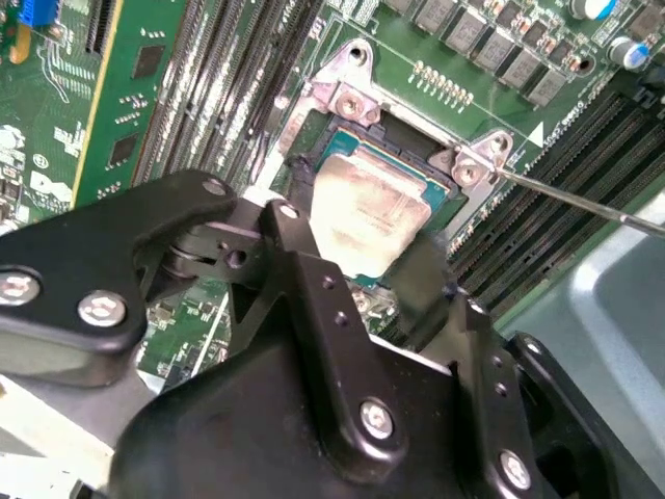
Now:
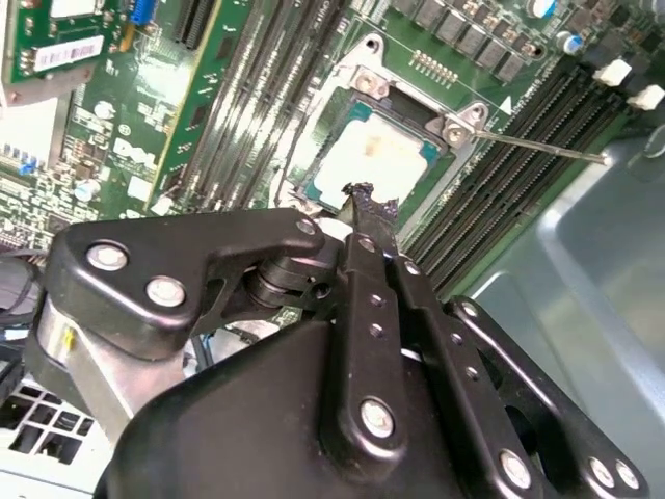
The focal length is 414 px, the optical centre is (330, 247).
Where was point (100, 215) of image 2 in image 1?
hidden
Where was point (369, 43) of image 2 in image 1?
[353, 52]
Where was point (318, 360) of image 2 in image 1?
on the gripper
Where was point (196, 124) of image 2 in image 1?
[123, 159]
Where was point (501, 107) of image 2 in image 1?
[530, 137]
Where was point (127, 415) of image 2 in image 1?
on the gripper
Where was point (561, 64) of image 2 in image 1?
[616, 83]
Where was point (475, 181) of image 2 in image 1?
[492, 230]
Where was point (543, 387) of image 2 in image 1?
on the gripper
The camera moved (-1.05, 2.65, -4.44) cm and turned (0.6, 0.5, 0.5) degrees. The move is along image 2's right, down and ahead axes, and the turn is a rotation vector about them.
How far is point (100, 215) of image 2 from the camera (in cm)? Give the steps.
Same point in image 1: hidden, so can't triangulate
Depth by eye: about 22.1 cm
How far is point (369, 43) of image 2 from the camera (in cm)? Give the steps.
Same point in image 1: (353, 52)
Lens distortion: small
Corrected for the turn = (353, 52) rotated by (-0.6, -0.5, -0.5) degrees = (348, 57)
Shift in x = 348 - 369 = -21 px
Pixels from centre = 348 - 330 = 18 px
Depth = (focal length * move right - pixels from centre * move ahead) / shift = (414 * (-1.05) - 18 * (-4.44)) / (-21) = (-434.7 - (-79.92)) / (-21) = -354.78 / (-21) = 16.9 cm
